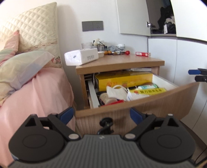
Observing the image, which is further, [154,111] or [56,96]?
[56,96]

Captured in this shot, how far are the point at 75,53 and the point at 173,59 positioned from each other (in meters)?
0.750

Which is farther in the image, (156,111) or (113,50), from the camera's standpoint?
(113,50)

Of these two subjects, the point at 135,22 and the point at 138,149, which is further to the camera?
the point at 135,22

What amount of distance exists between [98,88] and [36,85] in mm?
231

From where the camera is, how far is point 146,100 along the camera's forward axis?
0.168 metres

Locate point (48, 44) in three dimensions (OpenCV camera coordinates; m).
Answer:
(-0.351, -0.270, 0.508)

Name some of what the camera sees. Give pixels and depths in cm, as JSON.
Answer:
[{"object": "long yellow box", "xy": [124, 79], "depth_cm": 38.9}, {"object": "white face mask", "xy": [117, 92], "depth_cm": 33.7}, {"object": "round roll", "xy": [106, 98], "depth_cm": 31.9}, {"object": "flat yellow-labelled packet", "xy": [147, 92], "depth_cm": 31.1}, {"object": "white tissue box", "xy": [81, 56], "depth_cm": 34.6}, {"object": "drawer", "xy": [142, 102], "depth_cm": 16.4}]

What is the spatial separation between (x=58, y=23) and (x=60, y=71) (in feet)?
1.399

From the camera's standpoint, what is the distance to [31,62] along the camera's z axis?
0.953 ft

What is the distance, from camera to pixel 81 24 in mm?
640

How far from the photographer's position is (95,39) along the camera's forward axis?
0.723 meters

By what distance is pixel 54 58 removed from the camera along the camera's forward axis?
0.439 metres

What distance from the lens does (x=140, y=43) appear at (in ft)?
2.782

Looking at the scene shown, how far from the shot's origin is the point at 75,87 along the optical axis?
2.672 ft

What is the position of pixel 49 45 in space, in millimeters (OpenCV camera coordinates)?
(-348, -260, 512)

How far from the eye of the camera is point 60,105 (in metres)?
0.280

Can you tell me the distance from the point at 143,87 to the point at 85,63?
26.1 cm
